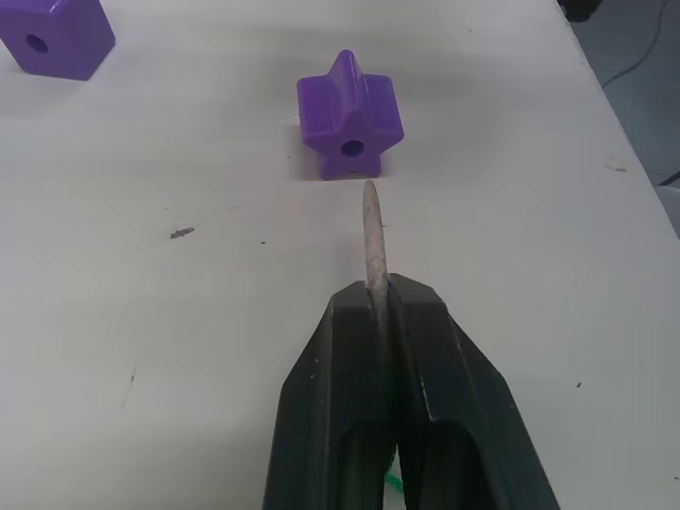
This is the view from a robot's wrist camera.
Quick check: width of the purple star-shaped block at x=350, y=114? Around 32 millimetres across.
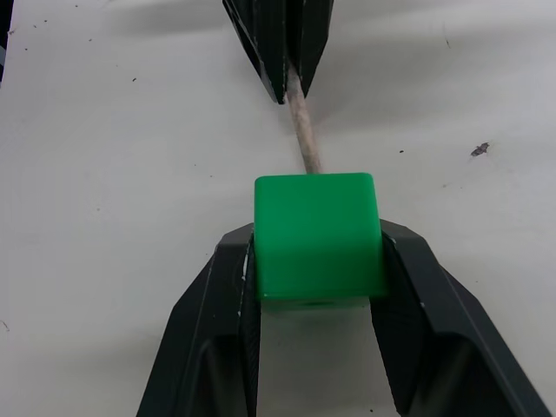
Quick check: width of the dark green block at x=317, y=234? Around 28 millimetres across.
